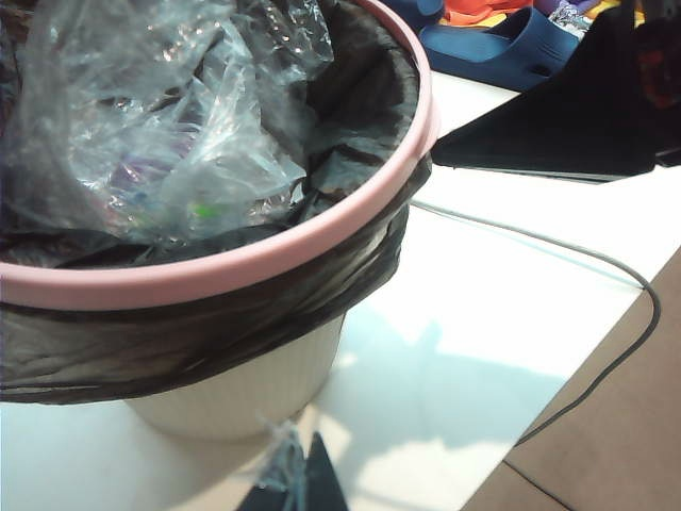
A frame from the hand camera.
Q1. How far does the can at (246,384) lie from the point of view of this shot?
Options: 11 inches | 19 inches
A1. 11 inches

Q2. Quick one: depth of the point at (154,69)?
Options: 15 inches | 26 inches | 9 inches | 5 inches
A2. 9 inches

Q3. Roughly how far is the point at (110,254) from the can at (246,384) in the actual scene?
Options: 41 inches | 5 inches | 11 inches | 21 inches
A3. 5 inches

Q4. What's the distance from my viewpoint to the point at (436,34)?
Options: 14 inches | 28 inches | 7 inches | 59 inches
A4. 28 inches

